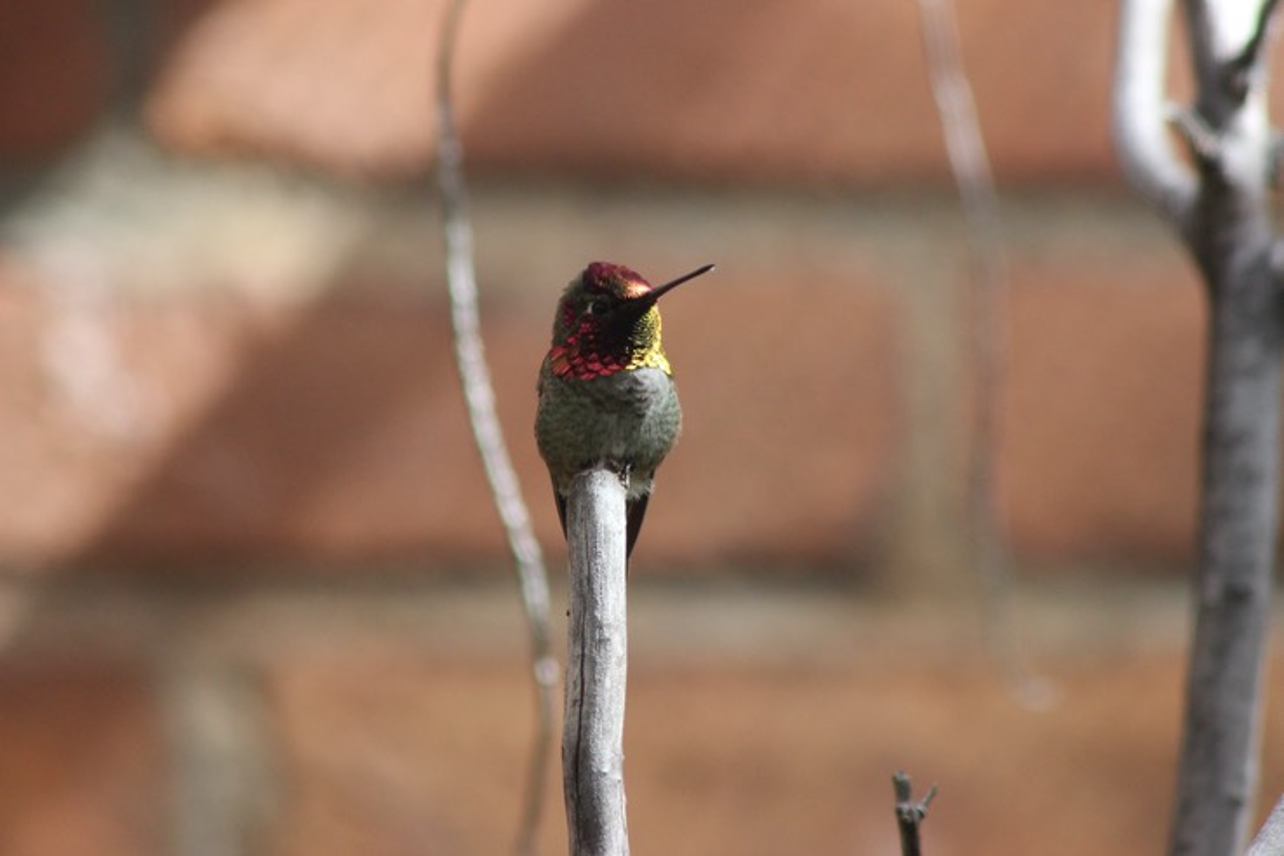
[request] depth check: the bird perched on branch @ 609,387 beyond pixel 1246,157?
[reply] No
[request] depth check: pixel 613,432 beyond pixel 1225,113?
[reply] No
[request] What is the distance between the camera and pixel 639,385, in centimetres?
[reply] 63.4
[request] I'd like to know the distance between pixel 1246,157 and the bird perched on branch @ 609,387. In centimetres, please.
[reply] 22.5
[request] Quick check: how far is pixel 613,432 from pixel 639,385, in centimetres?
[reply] 1.4
